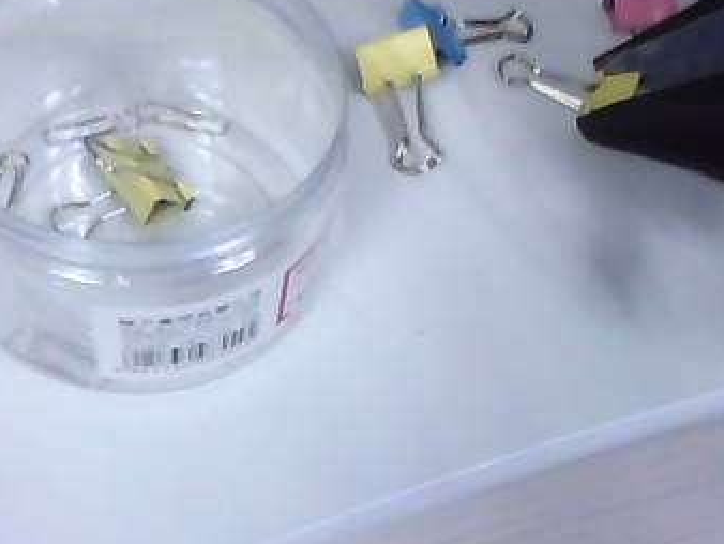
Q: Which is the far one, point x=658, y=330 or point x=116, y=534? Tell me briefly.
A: I think point x=658, y=330.
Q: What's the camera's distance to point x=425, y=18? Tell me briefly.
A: Approximately 0.333 meters.
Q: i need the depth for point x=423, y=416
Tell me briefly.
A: I'd say 0.266 meters.
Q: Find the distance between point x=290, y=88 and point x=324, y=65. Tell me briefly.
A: It's about 0.029 meters.
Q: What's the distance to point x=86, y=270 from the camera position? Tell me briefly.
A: It's roughly 0.210 meters from the lens.
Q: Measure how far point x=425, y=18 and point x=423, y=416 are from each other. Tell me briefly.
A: Best guess: 0.144 meters.
